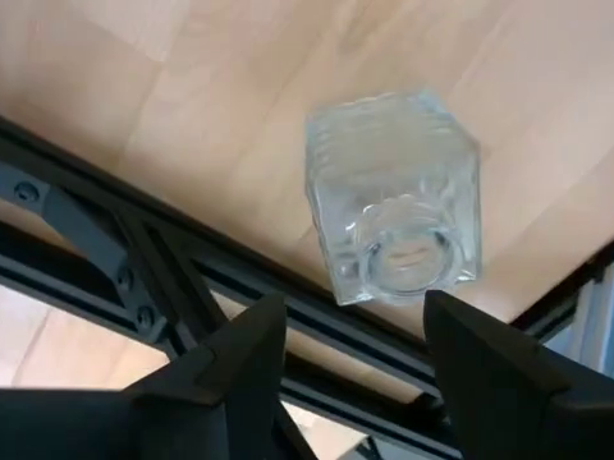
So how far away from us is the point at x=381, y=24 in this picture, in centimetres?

~16.2 centimetres.

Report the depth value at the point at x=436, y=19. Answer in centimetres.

~16.2 centimetres.

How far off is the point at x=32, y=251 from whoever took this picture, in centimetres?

~20.6 centimetres.

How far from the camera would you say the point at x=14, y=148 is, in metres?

~0.172 metres.

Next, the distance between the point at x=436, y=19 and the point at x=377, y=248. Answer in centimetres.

~10.0 centimetres.

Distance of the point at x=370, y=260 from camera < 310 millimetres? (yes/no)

Yes.

